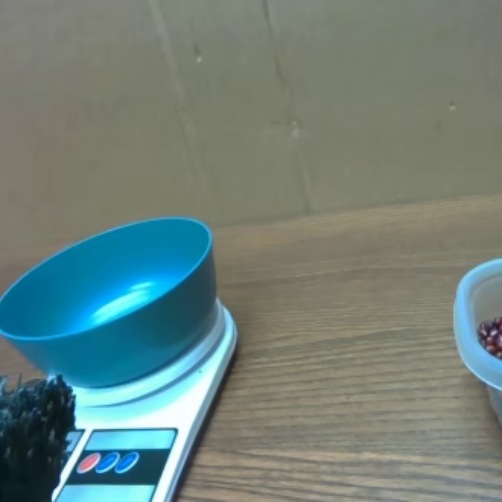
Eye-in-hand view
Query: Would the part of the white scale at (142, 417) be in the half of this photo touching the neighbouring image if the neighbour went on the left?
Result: yes
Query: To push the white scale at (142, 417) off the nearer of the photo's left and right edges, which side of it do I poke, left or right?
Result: right
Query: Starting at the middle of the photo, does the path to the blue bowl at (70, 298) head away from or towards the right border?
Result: away from
